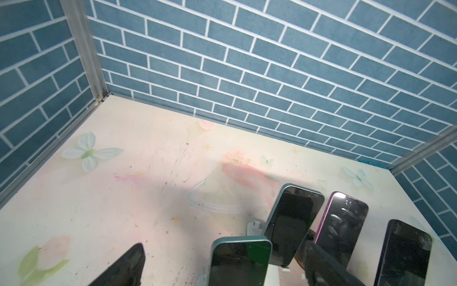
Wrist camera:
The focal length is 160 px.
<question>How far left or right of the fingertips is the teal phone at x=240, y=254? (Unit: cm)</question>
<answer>Maybe 2 cm right.</answer>
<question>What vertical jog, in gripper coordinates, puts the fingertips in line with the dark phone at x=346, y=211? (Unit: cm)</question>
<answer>Shift 14 cm down.</answer>
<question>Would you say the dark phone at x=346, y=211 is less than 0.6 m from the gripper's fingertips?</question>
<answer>Yes</answer>
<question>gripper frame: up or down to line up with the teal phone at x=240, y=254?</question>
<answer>Go down.</answer>
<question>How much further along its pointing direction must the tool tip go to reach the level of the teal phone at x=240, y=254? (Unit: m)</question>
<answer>The teal phone at x=240, y=254 is 0.05 m ahead.</answer>
